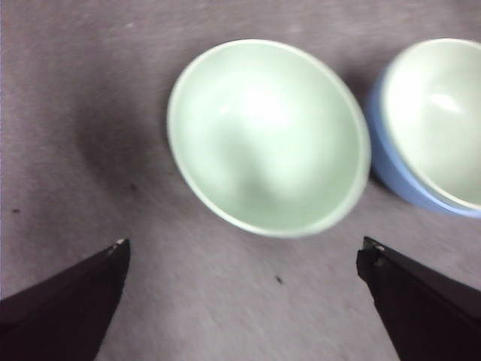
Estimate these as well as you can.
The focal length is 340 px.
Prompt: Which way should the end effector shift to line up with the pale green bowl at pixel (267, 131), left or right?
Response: right

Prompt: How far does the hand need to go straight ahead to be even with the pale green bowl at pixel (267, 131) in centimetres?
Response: 16.1 centimetres

